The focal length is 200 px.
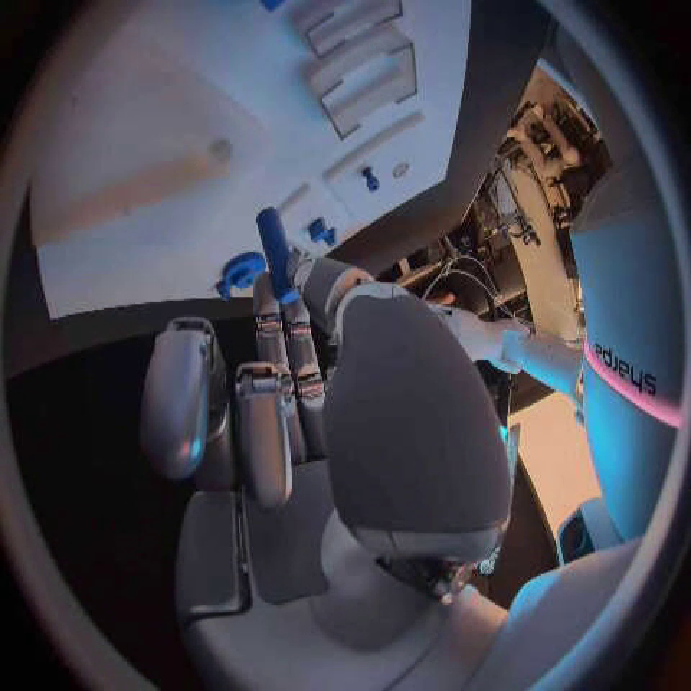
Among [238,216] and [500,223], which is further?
[500,223]

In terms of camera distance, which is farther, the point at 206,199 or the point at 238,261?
the point at 238,261

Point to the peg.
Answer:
(274, 246)

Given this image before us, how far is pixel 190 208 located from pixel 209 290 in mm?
148

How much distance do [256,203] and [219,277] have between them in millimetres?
120

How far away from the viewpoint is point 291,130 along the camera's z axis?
4.29 inches

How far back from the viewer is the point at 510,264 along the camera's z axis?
41.78 inches

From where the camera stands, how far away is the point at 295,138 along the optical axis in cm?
11.8

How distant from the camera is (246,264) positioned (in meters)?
0.228

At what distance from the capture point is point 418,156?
0.183 metres

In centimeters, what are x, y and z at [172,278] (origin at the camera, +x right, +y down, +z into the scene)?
(-20.1, -6.2, 17.4)

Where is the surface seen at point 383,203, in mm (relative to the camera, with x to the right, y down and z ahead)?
(65, -172, 264)

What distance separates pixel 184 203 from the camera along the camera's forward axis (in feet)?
0.366

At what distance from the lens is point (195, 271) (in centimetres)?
19.2

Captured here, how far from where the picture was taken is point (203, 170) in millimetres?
99

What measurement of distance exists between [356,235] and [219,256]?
0.233 metres

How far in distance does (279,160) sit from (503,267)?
5.237ft

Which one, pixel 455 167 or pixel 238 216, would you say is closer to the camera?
pixel 238 216
